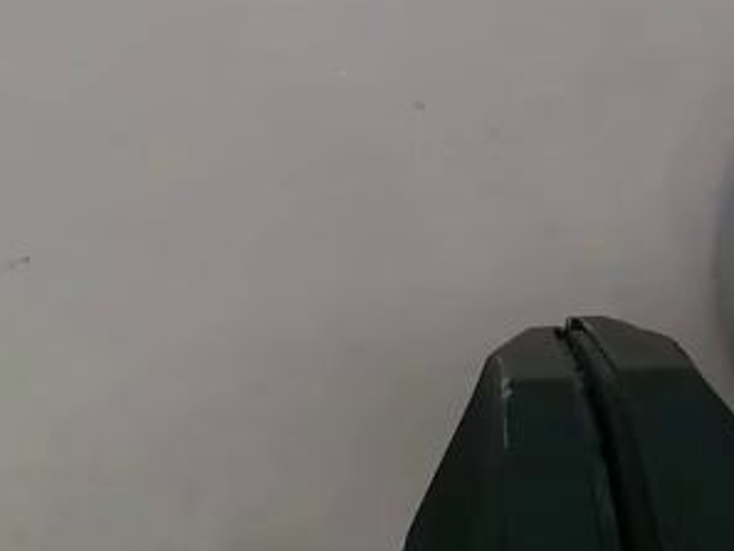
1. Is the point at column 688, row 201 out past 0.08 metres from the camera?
yes
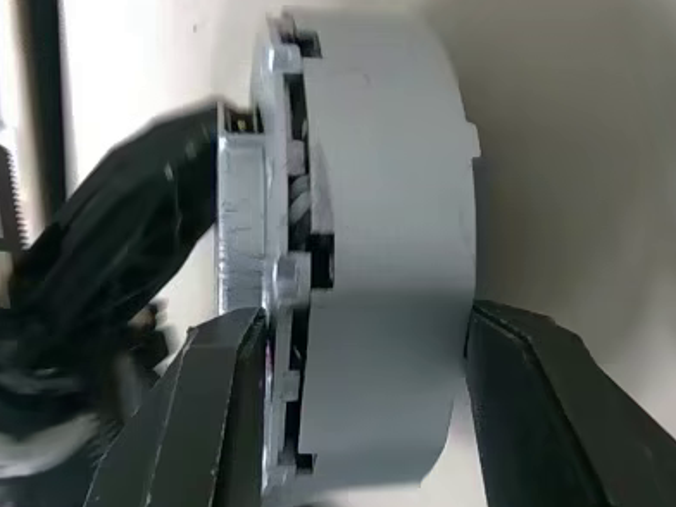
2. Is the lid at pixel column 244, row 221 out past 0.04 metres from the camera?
yes
